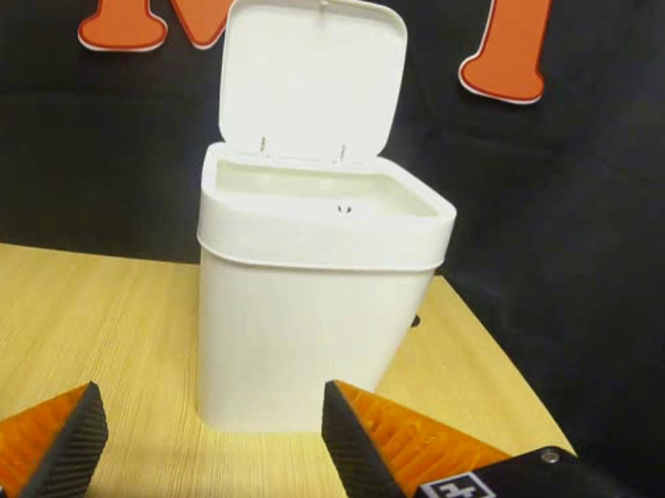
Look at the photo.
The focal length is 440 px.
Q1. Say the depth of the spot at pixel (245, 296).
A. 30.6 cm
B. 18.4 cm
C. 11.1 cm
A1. A.

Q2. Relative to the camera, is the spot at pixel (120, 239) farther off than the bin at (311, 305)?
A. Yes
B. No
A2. A.

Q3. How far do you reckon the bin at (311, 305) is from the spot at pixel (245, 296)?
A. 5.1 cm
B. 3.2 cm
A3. A.

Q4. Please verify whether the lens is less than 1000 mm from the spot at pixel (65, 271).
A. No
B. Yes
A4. B.

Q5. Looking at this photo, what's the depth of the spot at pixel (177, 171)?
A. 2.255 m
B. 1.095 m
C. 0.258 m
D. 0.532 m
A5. D.

